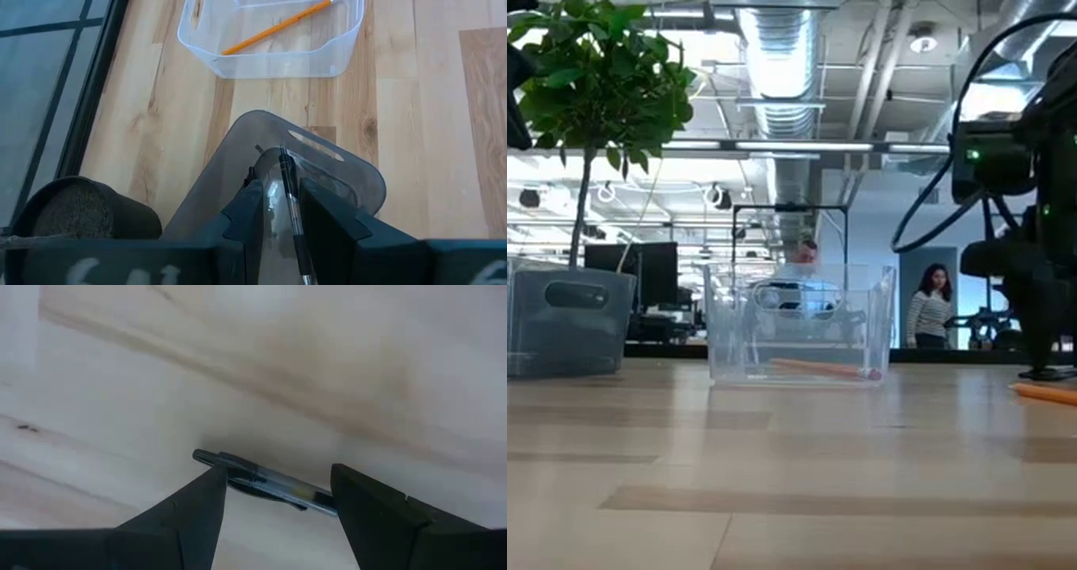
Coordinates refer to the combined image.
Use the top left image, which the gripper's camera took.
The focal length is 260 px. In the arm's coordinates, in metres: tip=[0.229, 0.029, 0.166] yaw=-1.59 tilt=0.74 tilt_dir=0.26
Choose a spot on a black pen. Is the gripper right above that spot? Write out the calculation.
Black pen: at (287, 186)
Where the gripper would land: (308, 221)
Offset right in the image ≈ -0.020 m
Offset up in the image ≈ 0.037 m
Image right, in the arm's axes = (cos(yaw), sin(yaw)) = (cos(-1.59), sin(-1.59)) = (-0.019, -1.000)
Image up, in the arm's axes = (-sin(yaw), cos(yaw)) = (1.000, -0.019)
Move = offset right × image right + offset up × image up = -0.020 × (-0.019, -1.000) + 0.037 × (1.000, -0.019) = (0.037, 0.019) m
Goal = tip + move = (0.229, 0.029) + (0.037, 0.019) = (0.266, 0.048) m
Distance to move = √(0.037² + 0.019²) = 0.042 m
Lined up (within 0.02 m)? 0.042 ≥ 0.02, so no
